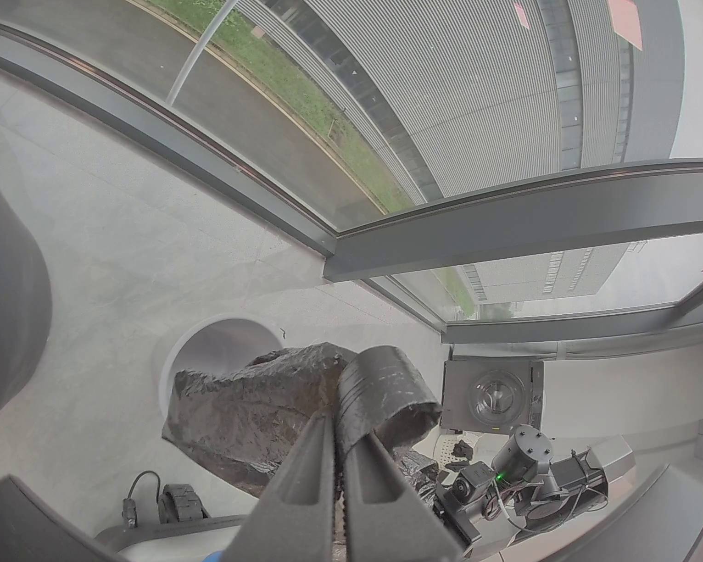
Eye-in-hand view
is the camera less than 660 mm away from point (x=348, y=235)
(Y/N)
N.
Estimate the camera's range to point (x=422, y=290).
1320 mm.
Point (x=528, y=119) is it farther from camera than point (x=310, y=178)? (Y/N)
N.
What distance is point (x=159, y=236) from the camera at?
423 mm.
